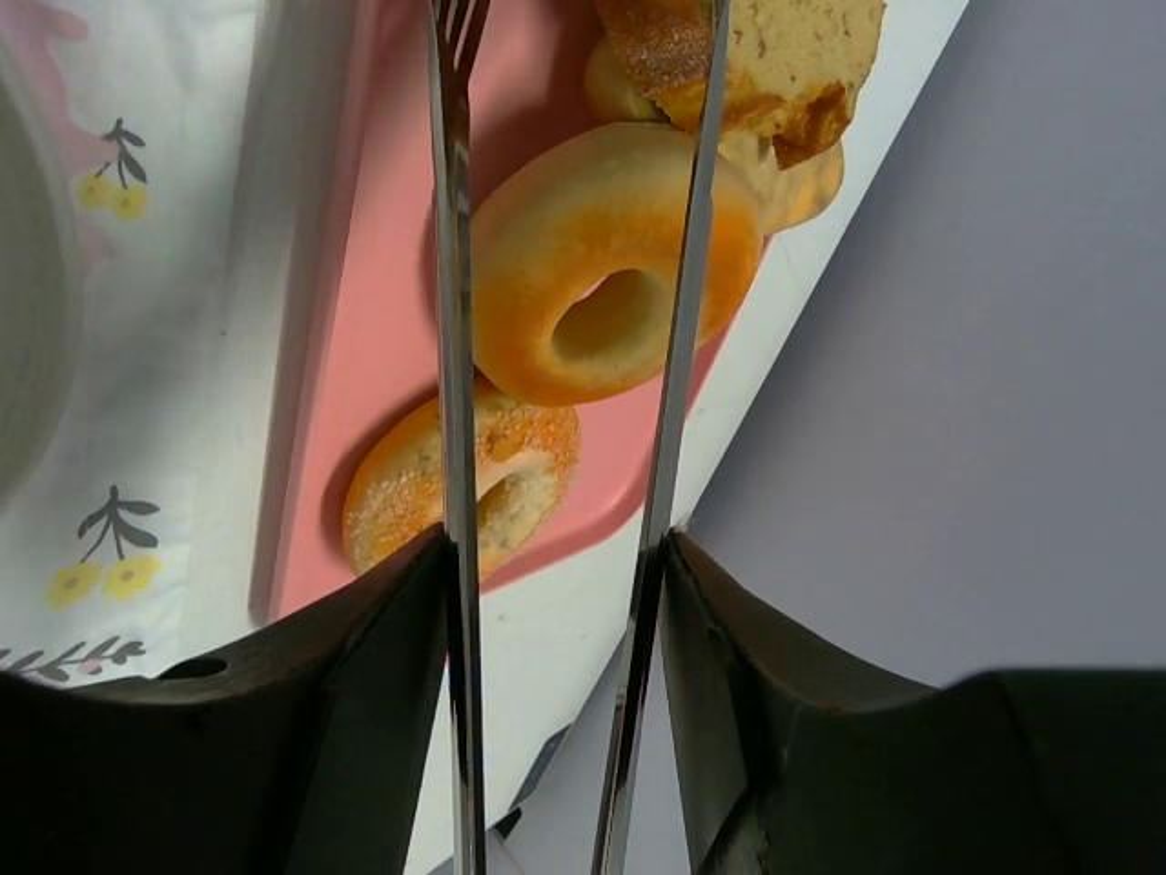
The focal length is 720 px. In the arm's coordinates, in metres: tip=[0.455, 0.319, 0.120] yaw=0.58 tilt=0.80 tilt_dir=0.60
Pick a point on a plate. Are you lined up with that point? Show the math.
Plate: pixel (39, 236)
Spot straight below the gripper: (320, 329)
Offset right in the image ≈ -0.045 m
Offset up in the image ≈ 0.054 m
Image right, in the arm's axes = (cos(yaw), sin(yaw)) = (cos(0.58), sin(0.58)) = (0.836, 0.548)
Image up, in the arm's axes = (-sin(yaw), cos(yaw)) = (-0.548, 0.836)
Move = offset right × image right + offset up × image up = -0.045 × (0.836, 0.548) + 0.054 × (-0.548, 0.836) = (-0.067, 0.020) m
Target = tip + move = (0.455, 0.319) + (-0.067, 0.020) = (0.388, 0.339) m
Distance to move = √((-0.067)² + 0.020²) = 0.070 m
Lined up (within 0.02 m)? 0.070 ≥ 0.02, so no
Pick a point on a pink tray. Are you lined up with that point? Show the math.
Pink tray: pixel (378, 356)
Spot straight below the gripper: (320, 329)
Offset right in the image ≈ 0.016 m
Offset up in the image ≈ -0.023 m
Image right, in the arm's axes = (cos(yaw), sin(yaw)) = (cos(0.58), sin(0.58)) = (0.836, 0.548)
Image up, in the arm's axes = (-sin(yaw), cos(yaw)) = (-0.548, 0.836)
Move = offset right × image right + offset up × image up = 0.016 × (0.836, 0.548) + (-0.023) × (-0.548, 0.836) = (0.026, -0.010) m
Target = tip + move = (0.455, 0.319) + (0.026, -0.010) = (0.481, 0.309) m
Distance to move = √(0.026² + (-0.010)²) = 0.028 m
Lined up (within 0.02 m)? 0.028 ≥ 0.02, so no
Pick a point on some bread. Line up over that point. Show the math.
Bread: pixel (798, 53)
Spot straight below the gripper: (320, 329)
Offset right in the image ≈ 0.130 m
Offset up in the image ≈ 0.049 m
Image right, in the arm's axes = (cos(yaw), sin(yaw)) = (cos(0.58), sin(0.58)) = (0.836, 0.548)
Image up, in the arm's axes = (-sin(yaw), cos(yaw)) = (-0.548, 0.836)
Move = offset right × image right + offset up × image up = 0.130 × (0.836, 0.548) + 0.049 × (-0.548, 0.836) = (0.082, 0.112) m
Target = tip + move = (0.455, 0.319) + (0.082, 0.112) = (0.537, 0.431) m
Distance to move = √(0.082² + 0.112²) = 0.139 m
Already lined up (within 0.02 m)? 0.139 ≥ 0.02, so no
